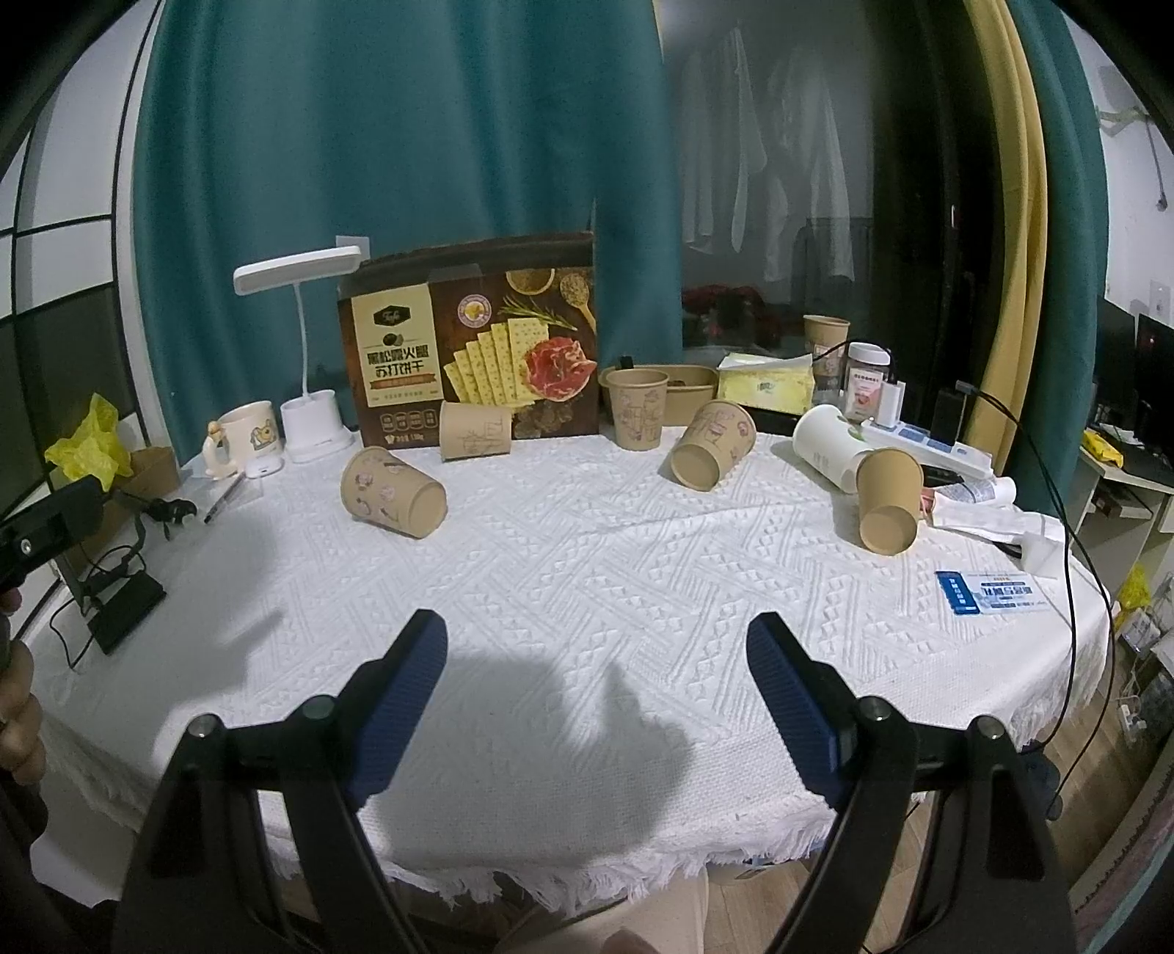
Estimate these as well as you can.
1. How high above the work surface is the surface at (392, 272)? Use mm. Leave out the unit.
232
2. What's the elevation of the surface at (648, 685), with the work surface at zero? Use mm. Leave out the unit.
0
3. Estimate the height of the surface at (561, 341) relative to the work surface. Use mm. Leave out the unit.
120
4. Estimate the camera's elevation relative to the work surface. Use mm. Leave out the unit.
220
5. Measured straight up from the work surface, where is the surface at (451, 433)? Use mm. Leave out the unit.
40
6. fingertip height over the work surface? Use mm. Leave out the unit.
124
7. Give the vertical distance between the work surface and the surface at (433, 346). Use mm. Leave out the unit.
131
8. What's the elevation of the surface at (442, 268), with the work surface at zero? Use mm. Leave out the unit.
226
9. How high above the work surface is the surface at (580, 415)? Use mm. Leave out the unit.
25
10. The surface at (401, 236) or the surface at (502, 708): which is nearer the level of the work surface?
surface at (502, 708)
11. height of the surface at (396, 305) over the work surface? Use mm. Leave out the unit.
190
